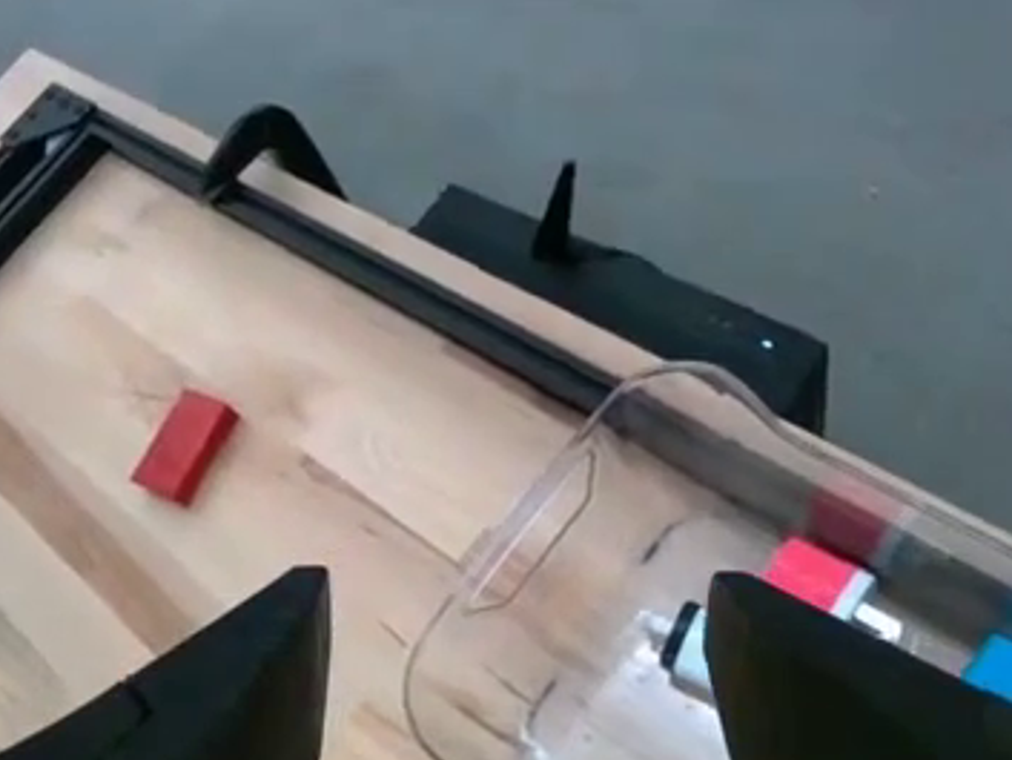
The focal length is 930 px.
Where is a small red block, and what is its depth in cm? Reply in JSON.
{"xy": [199, 420], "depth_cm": 53.0}
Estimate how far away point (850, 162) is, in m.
1.522
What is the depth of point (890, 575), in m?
0.377
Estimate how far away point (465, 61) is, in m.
1.908
